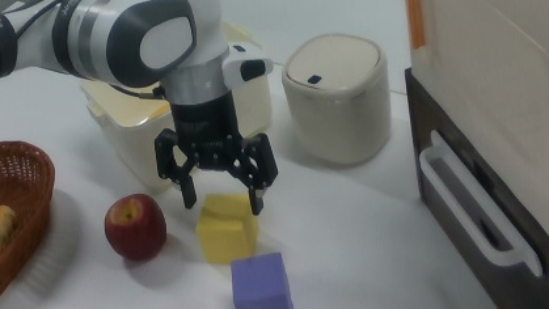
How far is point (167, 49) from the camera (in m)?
0.80
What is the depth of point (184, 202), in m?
0.99
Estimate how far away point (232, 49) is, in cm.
91.0
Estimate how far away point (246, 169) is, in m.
0.96
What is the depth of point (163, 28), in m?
0.79
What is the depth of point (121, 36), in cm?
77.3
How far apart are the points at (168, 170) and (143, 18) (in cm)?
27.4
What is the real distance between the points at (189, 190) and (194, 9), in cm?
27.0
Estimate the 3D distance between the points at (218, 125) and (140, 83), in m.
0.14
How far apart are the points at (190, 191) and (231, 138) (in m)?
0.12
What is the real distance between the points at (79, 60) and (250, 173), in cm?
27.2
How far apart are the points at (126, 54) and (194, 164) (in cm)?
23.1
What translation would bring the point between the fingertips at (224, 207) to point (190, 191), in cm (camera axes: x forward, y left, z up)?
1.2, 4.3, 1.7
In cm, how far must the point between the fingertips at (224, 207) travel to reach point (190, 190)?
4.8
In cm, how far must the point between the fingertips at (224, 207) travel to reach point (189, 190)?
4.9
